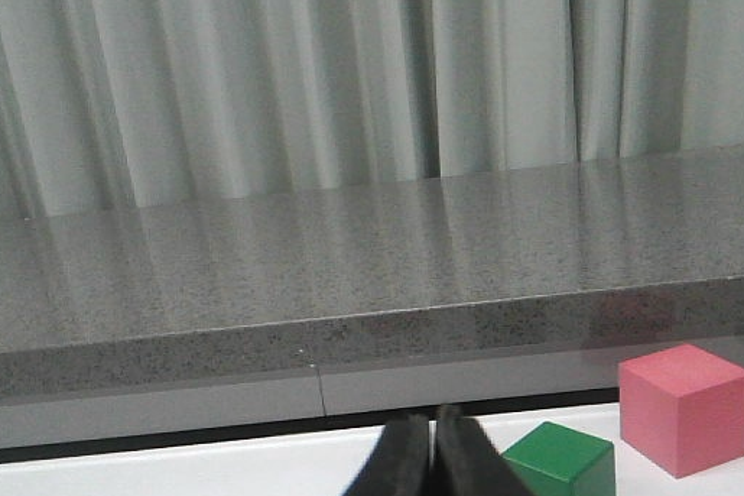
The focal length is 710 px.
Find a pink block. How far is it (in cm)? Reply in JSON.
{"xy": [684, 398], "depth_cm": 44.8}
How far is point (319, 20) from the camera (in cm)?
108.9
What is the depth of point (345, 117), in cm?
114.6
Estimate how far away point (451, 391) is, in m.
0.576
